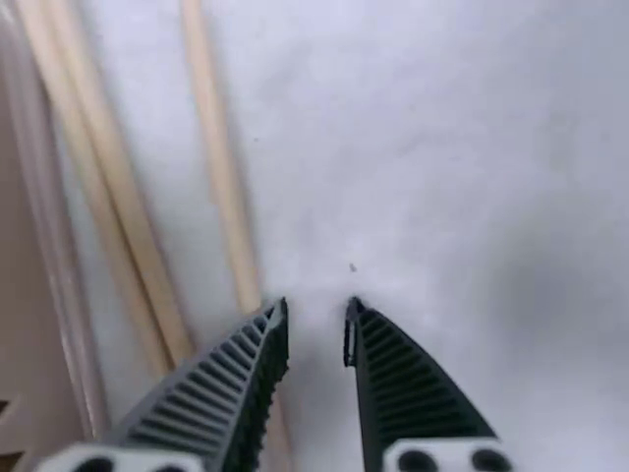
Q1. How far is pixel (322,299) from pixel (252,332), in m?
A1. Roughly 0.023 m.

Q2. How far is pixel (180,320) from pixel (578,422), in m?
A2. Roughly 0.135 m.

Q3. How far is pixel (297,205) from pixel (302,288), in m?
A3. Roughly 0.026 m.

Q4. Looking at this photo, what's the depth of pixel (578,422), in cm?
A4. I'd say 14.9 cm.

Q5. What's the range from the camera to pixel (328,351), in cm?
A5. That's 14.0 cm.

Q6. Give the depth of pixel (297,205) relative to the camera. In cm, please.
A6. It's roughly 11.9 cm from the lens.

